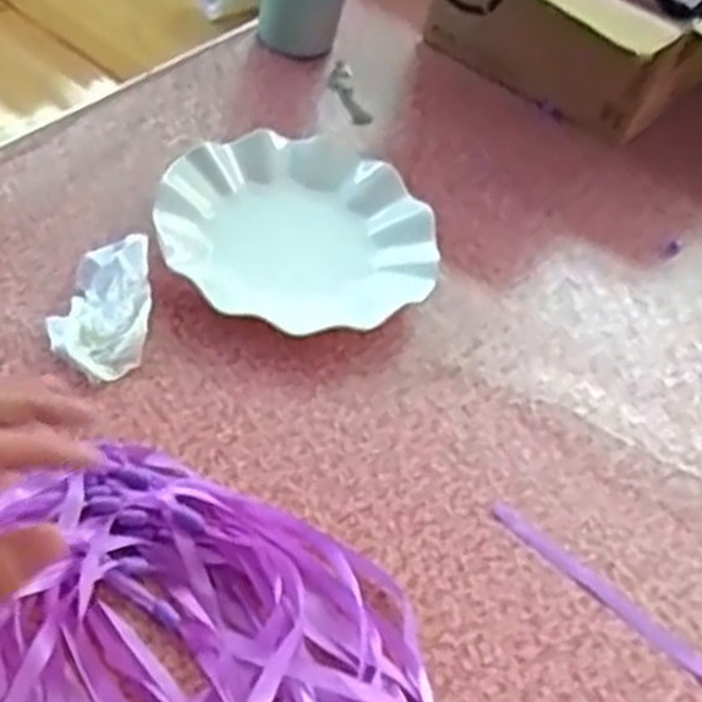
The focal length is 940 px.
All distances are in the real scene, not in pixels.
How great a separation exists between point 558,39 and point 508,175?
0.373 feet

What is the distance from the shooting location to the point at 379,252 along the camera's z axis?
0.662 meters

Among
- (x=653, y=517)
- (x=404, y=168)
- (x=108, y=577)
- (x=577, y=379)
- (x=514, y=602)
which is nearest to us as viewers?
(x=108, y=577)

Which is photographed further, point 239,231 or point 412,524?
point 239,231

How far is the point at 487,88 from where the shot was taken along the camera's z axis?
829mm

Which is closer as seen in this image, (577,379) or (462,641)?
(462,641)

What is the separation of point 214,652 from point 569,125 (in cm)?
54.2

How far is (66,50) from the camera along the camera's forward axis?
853mm

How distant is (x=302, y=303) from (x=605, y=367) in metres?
0.198

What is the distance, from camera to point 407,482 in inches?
21.63

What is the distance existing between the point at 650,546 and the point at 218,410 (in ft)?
0.820

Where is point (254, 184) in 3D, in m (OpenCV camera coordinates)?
(-0.070, -0.117, 0.668)

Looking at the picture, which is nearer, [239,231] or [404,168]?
[239,231]

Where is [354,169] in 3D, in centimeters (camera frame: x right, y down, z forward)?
(-0.2, -13.0, 69.8)

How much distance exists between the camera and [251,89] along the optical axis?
2.480 feet

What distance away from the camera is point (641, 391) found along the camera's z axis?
2.098 feet

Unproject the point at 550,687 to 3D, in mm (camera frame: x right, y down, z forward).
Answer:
(95, 167, 490)

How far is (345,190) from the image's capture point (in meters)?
0.687

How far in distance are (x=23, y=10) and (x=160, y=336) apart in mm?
446

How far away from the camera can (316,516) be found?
51.9 cm

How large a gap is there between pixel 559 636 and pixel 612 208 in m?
0.362

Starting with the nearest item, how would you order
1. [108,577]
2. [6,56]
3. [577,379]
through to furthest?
[108,577] → [577,379] → [6,56]

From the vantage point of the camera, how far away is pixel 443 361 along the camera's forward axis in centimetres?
61.4
